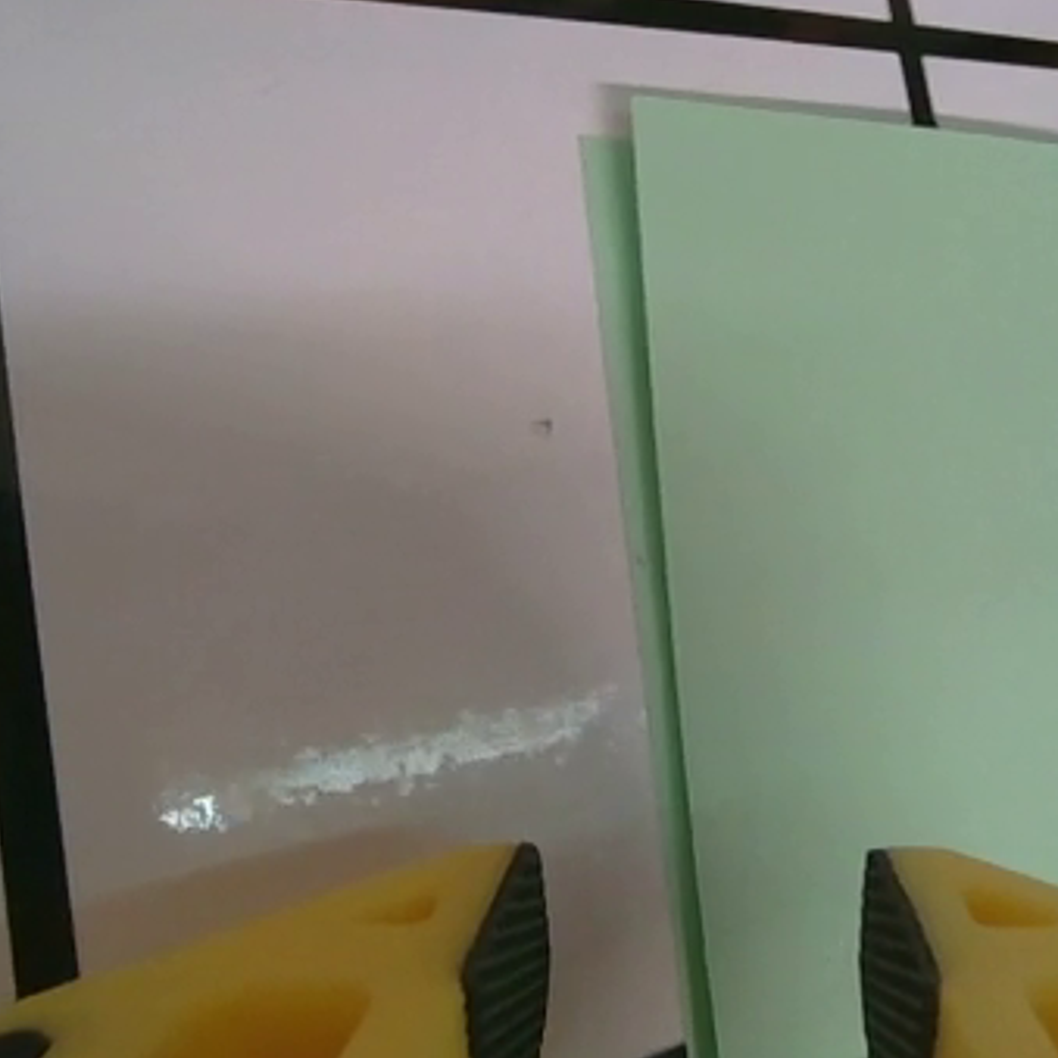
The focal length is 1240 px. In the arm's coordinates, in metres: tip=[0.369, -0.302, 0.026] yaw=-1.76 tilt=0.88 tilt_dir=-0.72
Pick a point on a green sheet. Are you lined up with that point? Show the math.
Green sheet: at (965, 541)
Where the gripper would land if lowered vertically: (610, 889)
Offset right in the picture ≈ 0.042 m
Offset up in the picture ≈ 0.035 m
Picture right, in the arm's axes = (cos(yaw), sin(yaw)) = (cos(-1.76), sin(-1.76)) = (-0.188, -0.982)
Picture up, in the arm's axes = (-sin(yaw), cos(yaw)) = (0.982, -0.188)
Move = offset right × picture right + offset up × picture up = 0.042 × (-0.188, -0.982) + 0.035 × (0.982, -0.188) = (0.026, -0.048) m
Goal = tip + move = (0.369, -0.302) + (0.026, -0.048) = (0.395, -0.350) m
Distance to move = √(0.026² + (-0.048)²) = 0.055 m
Lined up (within 0.02 m)? 0.055 ≥ 0.02, so no
